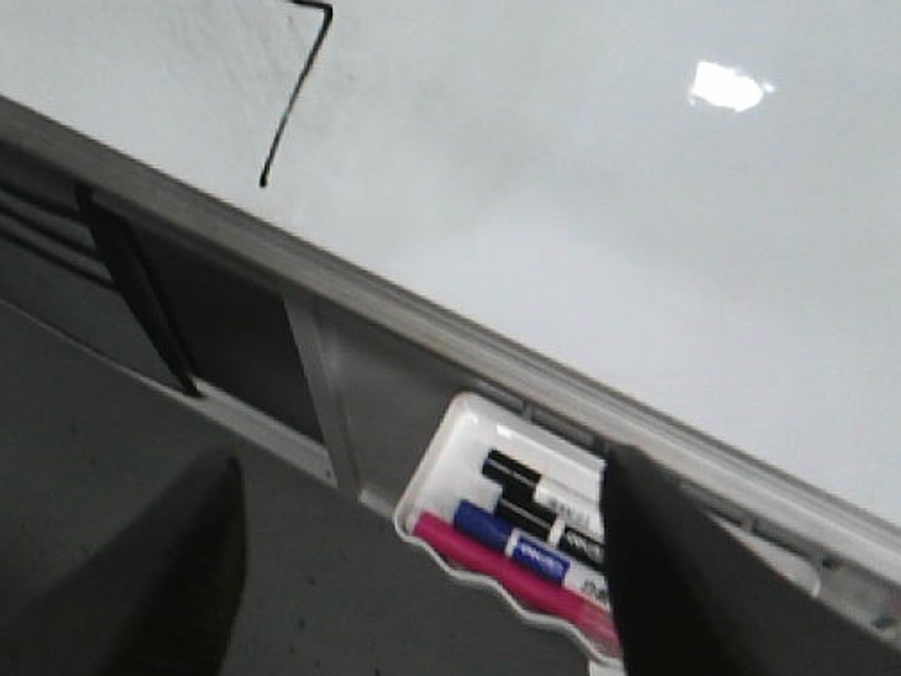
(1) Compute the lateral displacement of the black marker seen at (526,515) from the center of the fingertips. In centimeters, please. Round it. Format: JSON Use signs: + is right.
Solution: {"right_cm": 5}
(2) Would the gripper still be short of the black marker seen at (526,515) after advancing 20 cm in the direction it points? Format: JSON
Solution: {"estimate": true}
